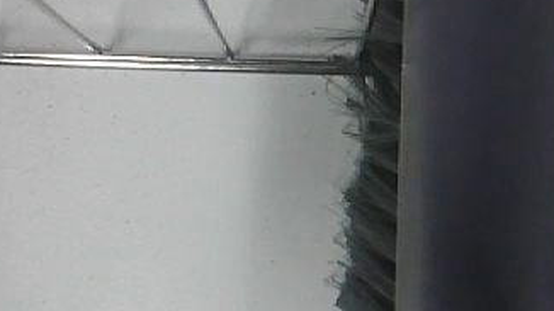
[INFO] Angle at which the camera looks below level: 87 degrees
